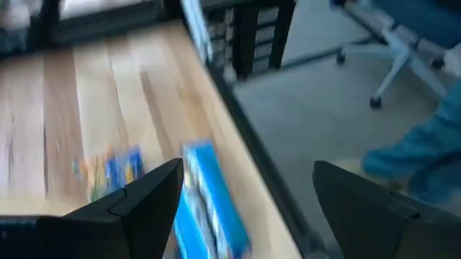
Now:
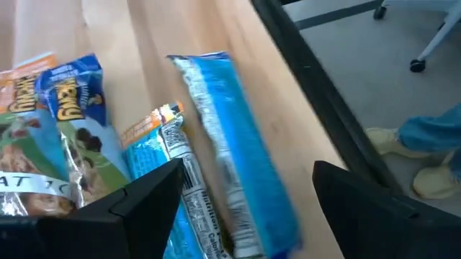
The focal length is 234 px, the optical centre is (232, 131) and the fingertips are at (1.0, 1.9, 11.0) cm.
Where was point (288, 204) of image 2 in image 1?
[242, 225]
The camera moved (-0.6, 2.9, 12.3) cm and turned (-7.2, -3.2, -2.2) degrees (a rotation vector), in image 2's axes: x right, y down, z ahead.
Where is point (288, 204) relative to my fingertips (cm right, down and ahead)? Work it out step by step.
In image 1: (242, 225)
Lens distortion: small
With the camera's turn undone = (242, 225) rotated by (7.2, 3.2, 2.2) degrees = (252, 193)
Disparity in x = 252 - 288 = -36 px
Pixels from centre = 252 - 232 = 20 px
Depth = (focal length × move right - pixels from centre × move ahead) / disparity = (234 × (-0.6) - 20 × 12.3) / (-36) = (-140.4 - 246) / (-36) = -386.4 / (-36) = 10.7 cm
Right of the camera = (x - centre x) × depth / focal length = (288 - 232) × 10.7 / 234 = 2.6 cm
Down from the camera = (y - centre y) × depth / focal length = (204 - 131) × 10.7 / 234 = 3.3 cm
Offset = (right, down, depth) - fingertips = (2.6, 3.3, 10.7) - (1.0, 1.9, 11.0) = (1.6, 1.4, -0.3) cm
Between the fingers? maybe
